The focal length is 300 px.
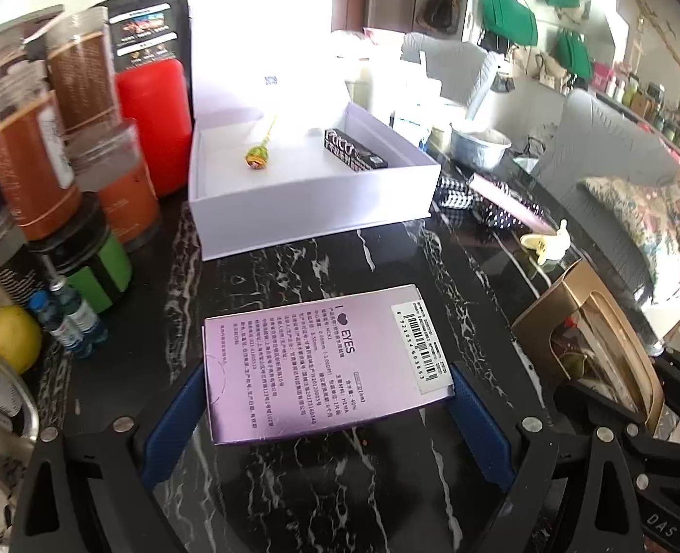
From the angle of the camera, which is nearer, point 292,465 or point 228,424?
point 228,424

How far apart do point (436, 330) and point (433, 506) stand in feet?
0.399

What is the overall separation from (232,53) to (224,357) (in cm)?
44.8

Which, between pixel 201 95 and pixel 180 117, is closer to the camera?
pixel 180 117

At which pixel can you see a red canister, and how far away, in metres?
(152, 127), 0.229 metres

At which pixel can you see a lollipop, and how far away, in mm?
[255,159], 313 mm

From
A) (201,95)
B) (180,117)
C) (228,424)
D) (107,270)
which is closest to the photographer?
(228,424)

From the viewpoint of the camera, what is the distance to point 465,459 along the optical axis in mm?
142

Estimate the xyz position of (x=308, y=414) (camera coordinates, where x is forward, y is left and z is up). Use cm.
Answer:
(9.4, 1.1, -4.7)

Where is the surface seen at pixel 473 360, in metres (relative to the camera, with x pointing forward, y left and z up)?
(0.189, -0.095, -0.059)

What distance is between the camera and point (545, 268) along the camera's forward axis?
10.30 inches

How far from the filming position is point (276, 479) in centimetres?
13.0

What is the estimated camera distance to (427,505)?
0.124 metres

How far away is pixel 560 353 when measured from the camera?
11.1 cm

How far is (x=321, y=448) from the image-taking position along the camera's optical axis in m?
0.145

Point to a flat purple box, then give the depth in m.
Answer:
(326, 362), 0.104 m

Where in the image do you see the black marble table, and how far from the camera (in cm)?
(306, 507), 12.1 cm

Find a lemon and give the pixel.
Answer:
(12, 337)

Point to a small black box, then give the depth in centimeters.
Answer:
(355, 148), 32.9 centimeters

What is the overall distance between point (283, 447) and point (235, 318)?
86mm

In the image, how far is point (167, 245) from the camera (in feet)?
0.788

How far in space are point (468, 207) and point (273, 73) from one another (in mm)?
324

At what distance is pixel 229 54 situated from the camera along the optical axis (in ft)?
1.088
